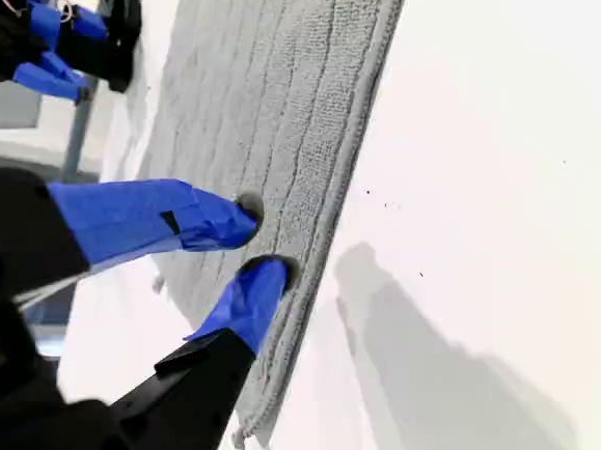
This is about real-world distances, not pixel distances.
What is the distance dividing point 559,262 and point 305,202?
94 millimetres

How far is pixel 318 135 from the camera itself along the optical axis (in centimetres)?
17.1

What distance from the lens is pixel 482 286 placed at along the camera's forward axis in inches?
4.38

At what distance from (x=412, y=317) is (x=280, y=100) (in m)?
0.116

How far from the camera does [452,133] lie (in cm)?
12.3

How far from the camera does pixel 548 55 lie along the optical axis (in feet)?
0.341

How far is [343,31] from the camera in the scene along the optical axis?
167 millimetres

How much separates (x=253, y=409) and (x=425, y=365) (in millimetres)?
91

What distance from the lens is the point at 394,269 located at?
13.4 centimetres

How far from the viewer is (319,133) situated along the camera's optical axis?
17.1 centimetres

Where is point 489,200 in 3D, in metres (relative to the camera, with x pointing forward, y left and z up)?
(0.112, -0.046, 0.006)

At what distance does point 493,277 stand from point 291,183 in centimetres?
9.4

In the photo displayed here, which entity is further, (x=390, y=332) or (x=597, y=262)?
(x=390, y=332)

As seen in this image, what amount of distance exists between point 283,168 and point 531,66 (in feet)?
0.342

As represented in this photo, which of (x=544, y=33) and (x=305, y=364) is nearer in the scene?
(x=544, y=33)

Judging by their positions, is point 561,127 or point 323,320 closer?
point 561,127

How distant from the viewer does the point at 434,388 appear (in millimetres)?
118

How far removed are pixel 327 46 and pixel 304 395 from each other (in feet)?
0.419

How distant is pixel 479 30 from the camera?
0.120 meters

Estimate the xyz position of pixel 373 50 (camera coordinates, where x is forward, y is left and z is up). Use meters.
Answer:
(0.150, -0.023, 0.056)

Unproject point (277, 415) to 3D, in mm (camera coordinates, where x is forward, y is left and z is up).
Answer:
(178, 9, -71)
